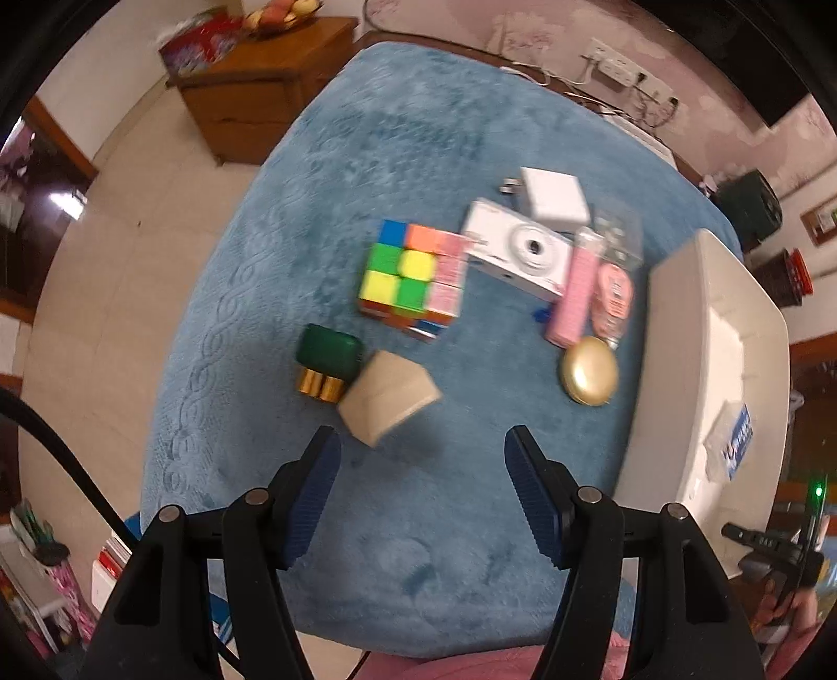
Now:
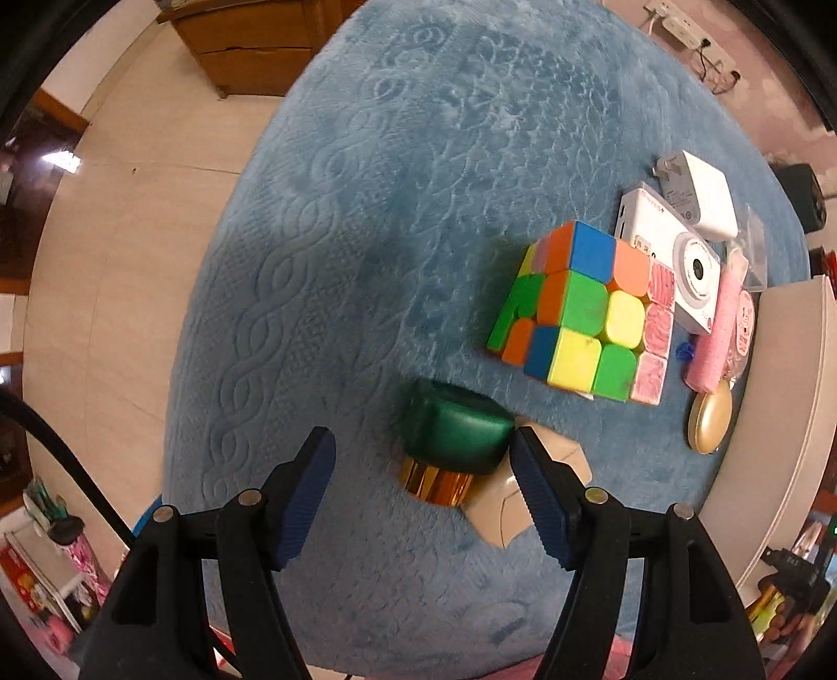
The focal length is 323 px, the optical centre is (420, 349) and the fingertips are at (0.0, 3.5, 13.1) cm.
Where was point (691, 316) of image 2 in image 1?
[533, 282]
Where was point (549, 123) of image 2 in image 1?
[415, 174]
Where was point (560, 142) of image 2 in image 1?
[422, 185]
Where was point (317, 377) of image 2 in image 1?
[260, 332]
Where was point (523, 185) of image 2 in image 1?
[391, 215]
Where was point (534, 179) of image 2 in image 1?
[399, 210]
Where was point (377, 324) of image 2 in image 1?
[296, 299]
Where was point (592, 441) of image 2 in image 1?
[453, 381]
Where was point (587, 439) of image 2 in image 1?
[446, 378]
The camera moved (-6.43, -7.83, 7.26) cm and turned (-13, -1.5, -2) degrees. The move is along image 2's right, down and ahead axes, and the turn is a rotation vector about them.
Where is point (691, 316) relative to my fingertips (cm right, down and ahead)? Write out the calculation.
Match in image 1: (533, 282)
Lens distortion: too large to triangulate
Depth by eye ≈ 13.6 cm
Right of the camera ≈ 15.7 cm
Down from the camera ≈ -1.9 cm
Offset = (right, down, depth) − fingertips = (15.7, -1.9, 13.6) − (0.0, 3.5, 13.1) = (15.7, -5.4, 0.5) cm
Would the fingertips close on that exact spot? no
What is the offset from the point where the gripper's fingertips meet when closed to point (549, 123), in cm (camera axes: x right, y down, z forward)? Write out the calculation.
Match in image 1: (415, 174)
Lens distortion: too large to triangulate
Depth by eye ≈ 13.8 cm
Right of the camera ≈ 7.3 cm
Down from the camera ≈ -12.8 cm
Offset = (right, down, depth) − fingertips = (7.3, -12.8, 13.8) − (0.0, 3.5, 13.1) = (7.3, -16.3, 0.7) cm
Would the fingertips close on that exact spot? no
